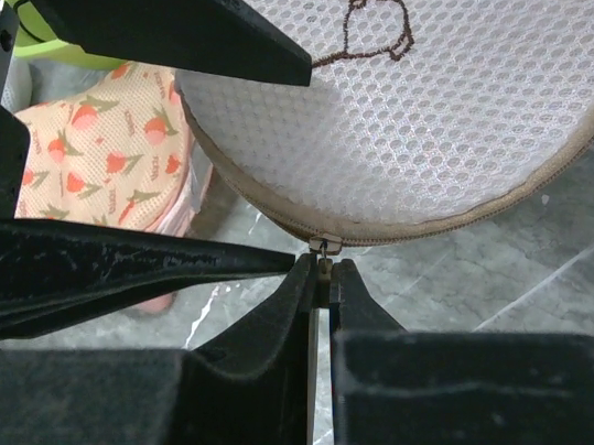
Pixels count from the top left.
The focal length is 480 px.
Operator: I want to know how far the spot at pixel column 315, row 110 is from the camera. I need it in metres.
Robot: 0.152 metres.
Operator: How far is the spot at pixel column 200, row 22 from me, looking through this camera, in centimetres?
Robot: 13.1 centimetres.
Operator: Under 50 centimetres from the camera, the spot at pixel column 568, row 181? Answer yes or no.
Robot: Yes.
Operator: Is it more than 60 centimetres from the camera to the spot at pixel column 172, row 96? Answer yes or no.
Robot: No.
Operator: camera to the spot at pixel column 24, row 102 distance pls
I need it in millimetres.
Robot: 533 millimetres.
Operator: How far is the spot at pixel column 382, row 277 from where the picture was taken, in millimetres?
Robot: 281 millimetres.
